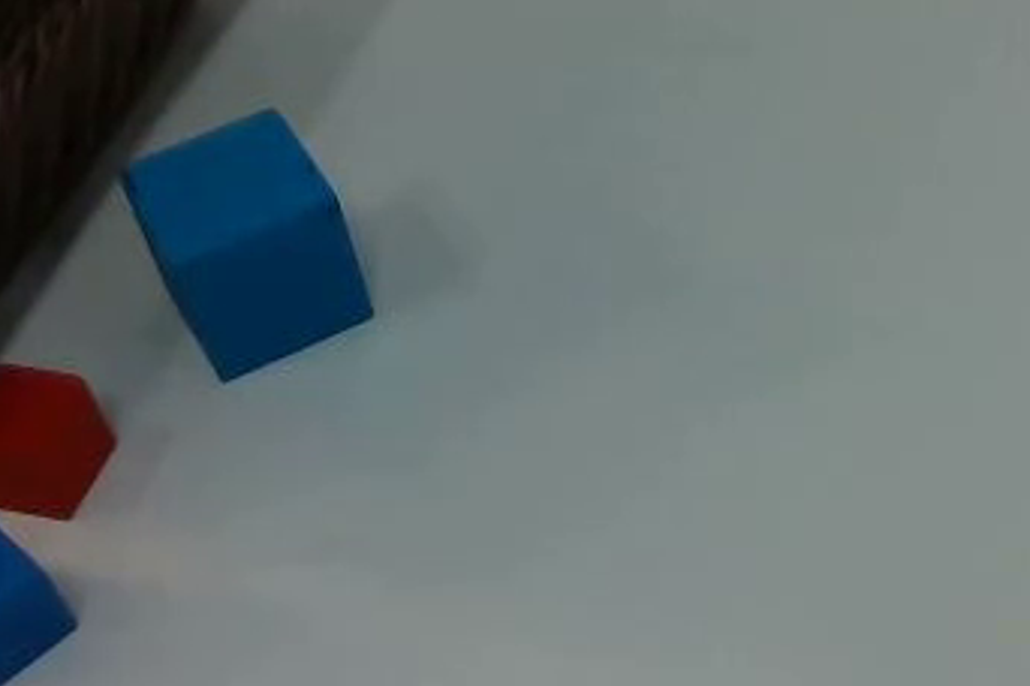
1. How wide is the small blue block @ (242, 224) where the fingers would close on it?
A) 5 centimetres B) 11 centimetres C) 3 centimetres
A) 5 centimetres
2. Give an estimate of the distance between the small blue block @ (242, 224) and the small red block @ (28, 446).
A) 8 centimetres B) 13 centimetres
A) 8 centimetres
